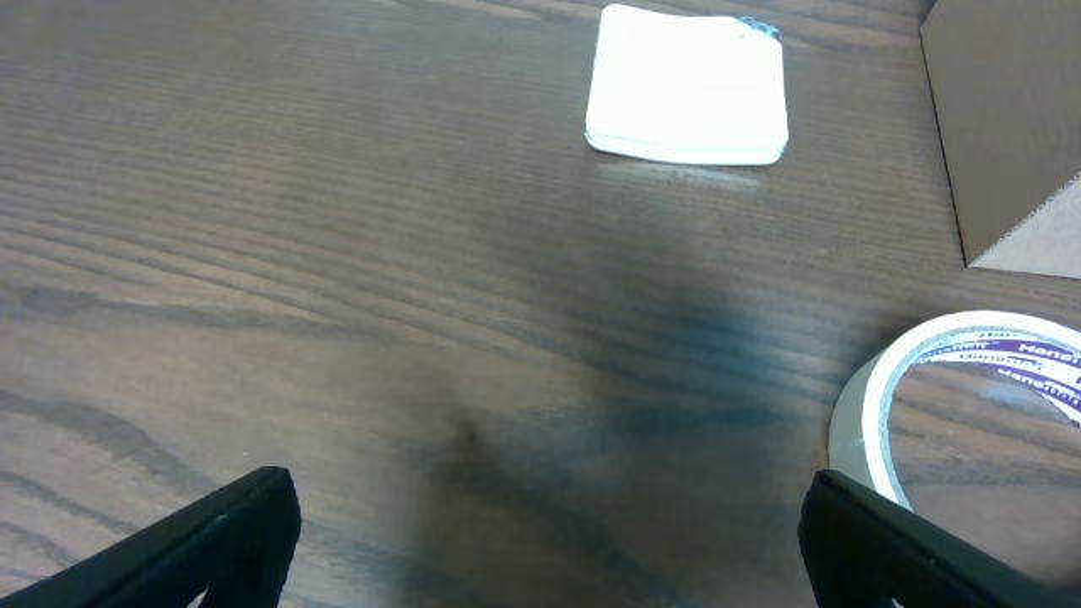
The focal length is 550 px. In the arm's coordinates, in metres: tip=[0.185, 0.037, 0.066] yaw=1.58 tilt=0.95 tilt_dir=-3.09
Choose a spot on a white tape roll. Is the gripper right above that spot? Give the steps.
White tape roll: pixel (1019, 345)
Going straight down, the gripper lands at: (554, 540)
Error right in the image ≈ 0.141 m
Error up in the image ≈ 0.053 m
Image right, in the arm's axes = (cos(yaw), sin(yaw)) = (cos(1.58), sin(1.58)) = (-0.009, 1.000)
Image up, in the arm's axes = (-sin(yaw), cos(yaw)) = (-1.000, -0.009)
Move = error right · image right + error up · image up = 0.141 · (-0.009, 1.000) + 0.053 · (-1.000, -0.009) = (-0.054, 0.141) m
Goal = tip + move = (0.185, 0.037) + (-0.054, 0.141) = (0.131, 0.178) m
Distance to move = √((-0.054)² + 0.141²) = 0.151 m
Lined up (within 0.02 m)? 0.151 ≥ 0.02, so no
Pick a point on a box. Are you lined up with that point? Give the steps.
Box: pixel (1000, 43)
Going straight down, the gripper lands at: (554, 540)
Error right in the image ≈ 0.159 m
Error up in the image ≈ 0.160 m
Image right, in the arm's axes = (cos(yaw), sin(yaw)) = (cos(1.58), sin(1.58)) = (-0.009, 1.000)
Image up, in the arm's axes = (-sin(yaw), cos(yaw)) = (-1.000, -0.009)
Move = error right · image right + error up · image up = 0.159 · (-0.009, 1.000) + 0.160 · (-1.000, -0.009) = (-0.161, 0.158) m
Goal = tip + move = (0.185, 0.037) + (-0.161, 0.158) = (0.024, 0.195) m
Distance to move = √((-0.161)² + 0.158²) = 0.226 m
Lined up (within 0.02 m)? 0.226 ≥ 0.02, so no
